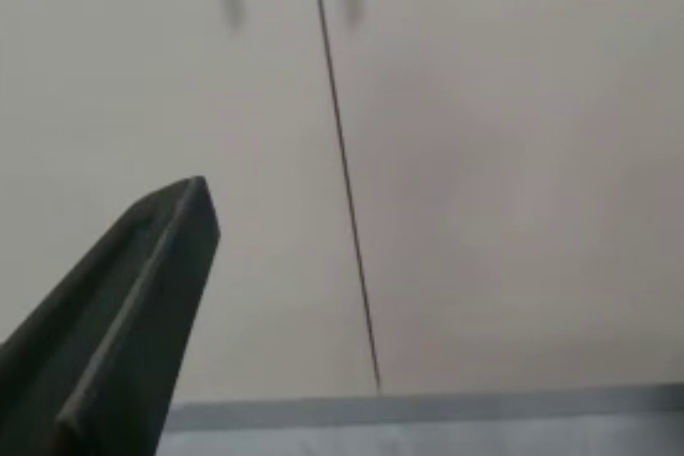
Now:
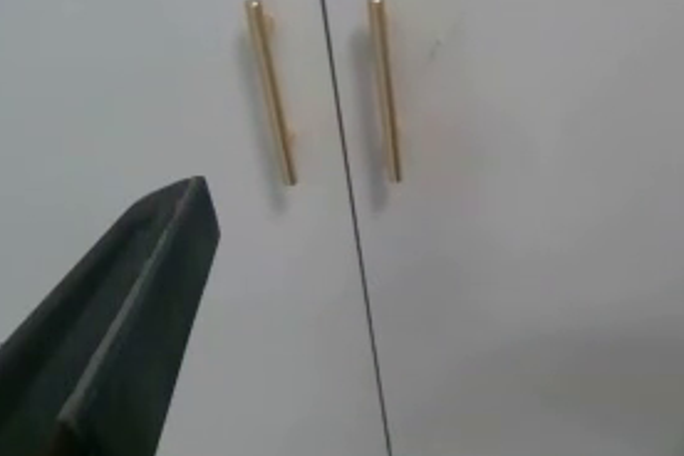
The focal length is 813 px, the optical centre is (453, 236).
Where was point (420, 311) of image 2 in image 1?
[404, 159]
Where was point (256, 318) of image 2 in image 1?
[216, 168]
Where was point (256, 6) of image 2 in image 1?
out of view
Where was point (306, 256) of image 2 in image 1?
[270, 85]
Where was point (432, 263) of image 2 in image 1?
[418, 97]
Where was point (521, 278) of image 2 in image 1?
[522, 117]
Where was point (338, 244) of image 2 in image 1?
[307, 69]
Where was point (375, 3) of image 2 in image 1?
out of view
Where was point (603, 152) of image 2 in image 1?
out of view
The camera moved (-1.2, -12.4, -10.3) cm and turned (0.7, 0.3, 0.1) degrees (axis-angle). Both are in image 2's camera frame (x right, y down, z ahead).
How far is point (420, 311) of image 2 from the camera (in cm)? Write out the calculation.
Match in image 1: (404, 159)
Lens distortion: small
With the camera's turn undone = (404, 159) rotated by (-0.7, -0.3, -0.1) degrees = (400, 169)
Disparity in y = 169 - 311 = -142 px
Pixels from centre = 169 - 236 = -67 px
Depth = (focal length * move down - pixels from centre * move ahead) / disparity = (813 * (-12.4) - (-67) * (-10.3)) / (-142) = (-10081.2 - 690.1) / (-142) = -10771.3 / (-142) = 75.9 cm
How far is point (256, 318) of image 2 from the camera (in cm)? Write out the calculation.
Match in image 1: (216, 168)
Lens distortion: small
With the camera's turn undone = (216, 168) rotated by (-0.7, -0.3, -0.1) degrees = (211, 178)
Disparity in y = 178 - 318 = -140 px
Pixels from centre = 178 - 236 = -58 px
Depth = (focal length * move down - pixels from centre * move ahead) / disparity = (813 * (-12.4) - (-58) * (-10.3)) / (-140) = (-10081.2 - 597.4) / (-140) = -10678.6 / (-140) = 76.3 cm
